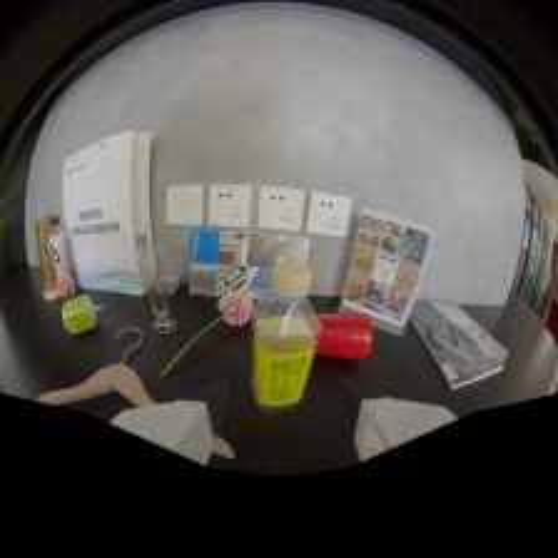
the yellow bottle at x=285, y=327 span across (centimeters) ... 5.2
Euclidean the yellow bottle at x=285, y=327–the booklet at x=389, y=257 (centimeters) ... 29.2
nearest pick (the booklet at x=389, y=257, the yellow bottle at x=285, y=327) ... yellow bottle
